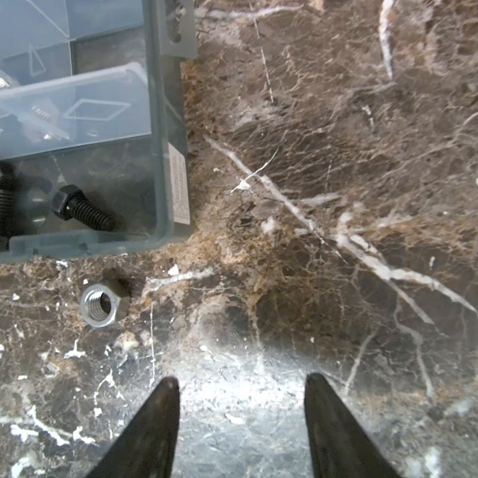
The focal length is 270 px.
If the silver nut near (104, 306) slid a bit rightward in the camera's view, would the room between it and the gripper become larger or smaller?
smaller
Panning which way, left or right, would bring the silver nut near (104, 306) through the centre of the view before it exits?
left
